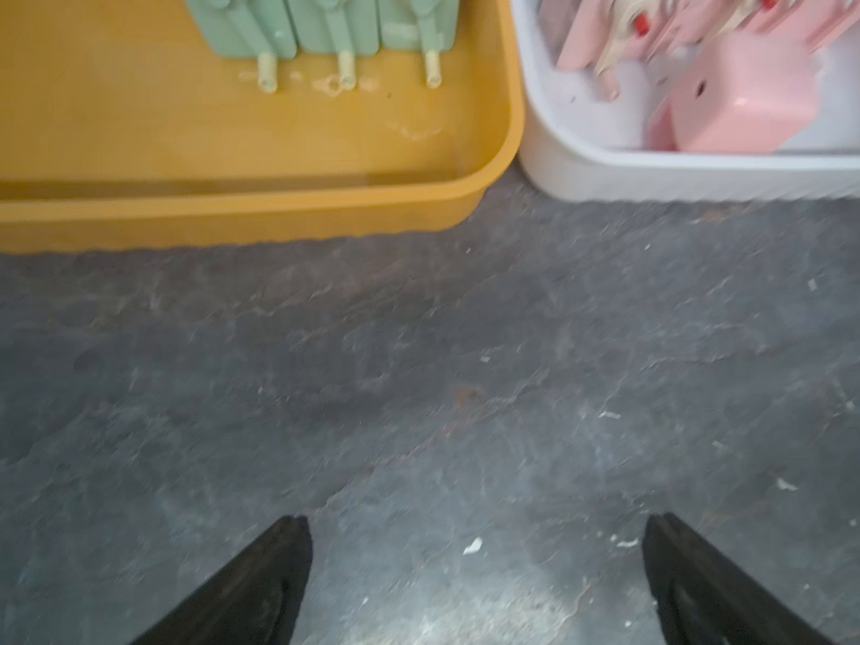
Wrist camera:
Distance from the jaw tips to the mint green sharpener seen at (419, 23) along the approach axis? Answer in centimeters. Close to 23.1 centimeters.
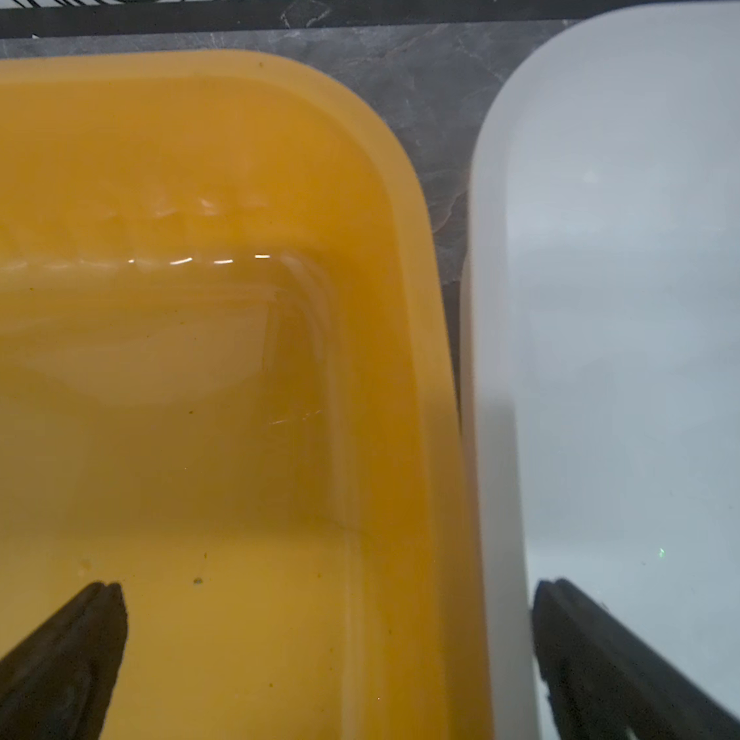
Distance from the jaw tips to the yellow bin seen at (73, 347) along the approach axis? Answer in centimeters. Close to 8.5 centimeters.
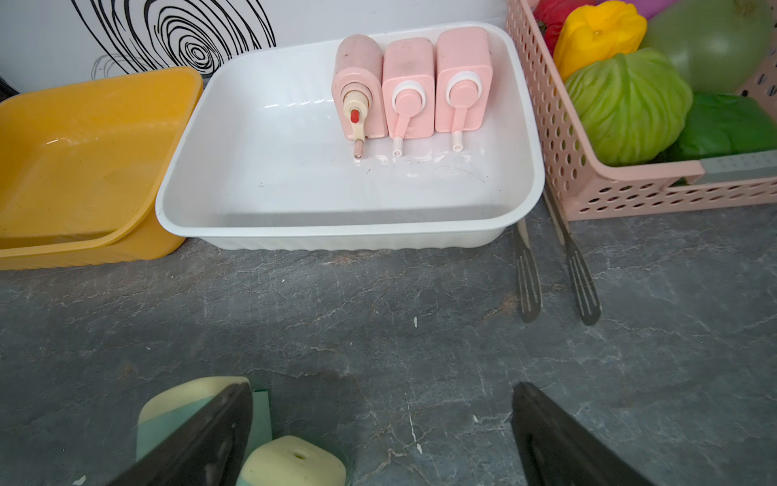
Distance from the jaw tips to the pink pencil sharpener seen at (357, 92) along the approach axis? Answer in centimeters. Close to 24.9 centimeters.
